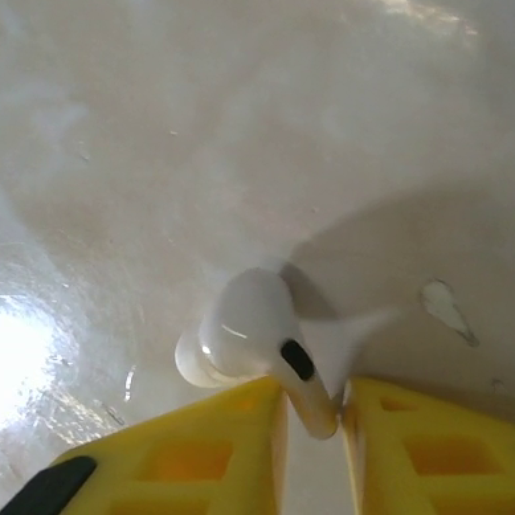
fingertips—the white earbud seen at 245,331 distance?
20 mm
